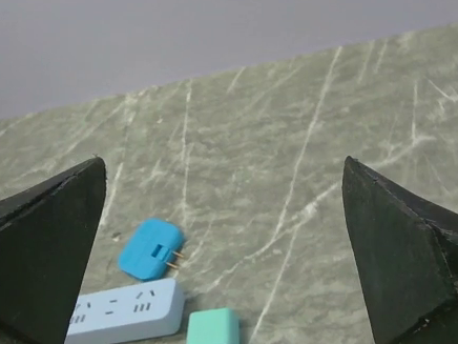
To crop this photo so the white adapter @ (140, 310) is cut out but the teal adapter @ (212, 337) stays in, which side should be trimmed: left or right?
Left.
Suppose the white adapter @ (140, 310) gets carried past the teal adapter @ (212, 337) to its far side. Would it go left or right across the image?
Right.
